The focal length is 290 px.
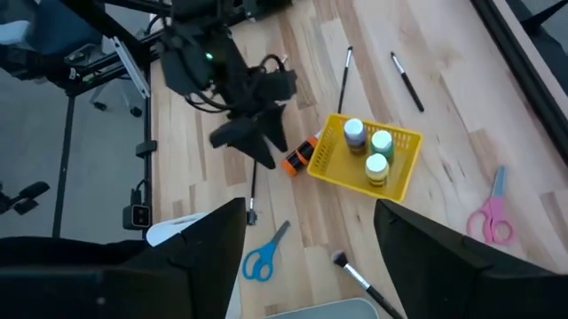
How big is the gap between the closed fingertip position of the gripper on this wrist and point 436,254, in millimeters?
48

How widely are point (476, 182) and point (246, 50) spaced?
533 millimetres

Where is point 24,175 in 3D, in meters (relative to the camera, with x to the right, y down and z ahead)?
(-1.934, 0.107, 2.125)

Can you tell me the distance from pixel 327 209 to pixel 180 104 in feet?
1.424

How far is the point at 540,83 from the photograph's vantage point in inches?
16.99

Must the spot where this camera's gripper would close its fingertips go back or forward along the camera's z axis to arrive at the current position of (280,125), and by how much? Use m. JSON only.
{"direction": "forward", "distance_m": 0.369}

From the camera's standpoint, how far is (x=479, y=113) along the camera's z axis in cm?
46.5

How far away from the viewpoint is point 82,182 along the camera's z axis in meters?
1.898

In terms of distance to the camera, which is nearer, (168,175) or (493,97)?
(493,97)

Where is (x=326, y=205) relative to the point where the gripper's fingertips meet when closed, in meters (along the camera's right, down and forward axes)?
(0.063, 0.059, 0.394)

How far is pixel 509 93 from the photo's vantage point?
0.459 meters

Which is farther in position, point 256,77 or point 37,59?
point 37,59

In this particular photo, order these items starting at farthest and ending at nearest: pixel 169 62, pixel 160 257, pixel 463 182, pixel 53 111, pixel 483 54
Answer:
pixel 53 111 > pixel 483 54 > pixel 463 182 > pixel 169 62 > pixel 160 257

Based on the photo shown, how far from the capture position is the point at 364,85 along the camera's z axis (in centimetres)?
54.6

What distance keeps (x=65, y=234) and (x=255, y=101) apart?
2025 millimetres

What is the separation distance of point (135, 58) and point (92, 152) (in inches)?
60.87

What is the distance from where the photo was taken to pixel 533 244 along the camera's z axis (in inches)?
15.48

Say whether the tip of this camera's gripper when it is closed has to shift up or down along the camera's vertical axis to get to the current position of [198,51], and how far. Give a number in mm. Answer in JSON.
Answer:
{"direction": "up", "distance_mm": 142}

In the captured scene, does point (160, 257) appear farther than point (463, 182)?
No

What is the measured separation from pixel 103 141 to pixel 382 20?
78.17 inches

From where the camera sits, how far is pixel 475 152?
45.0 cm

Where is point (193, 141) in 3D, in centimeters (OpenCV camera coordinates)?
(-20.3, -4.3, 64.1)

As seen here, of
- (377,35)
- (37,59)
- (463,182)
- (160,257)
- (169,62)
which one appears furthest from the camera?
(37,59)

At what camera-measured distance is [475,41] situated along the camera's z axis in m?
0.501

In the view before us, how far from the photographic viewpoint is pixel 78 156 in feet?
6.533

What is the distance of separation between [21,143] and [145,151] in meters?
2.361

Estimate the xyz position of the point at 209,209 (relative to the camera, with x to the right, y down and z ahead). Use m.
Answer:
(-0.148, 0.098, 0.576)
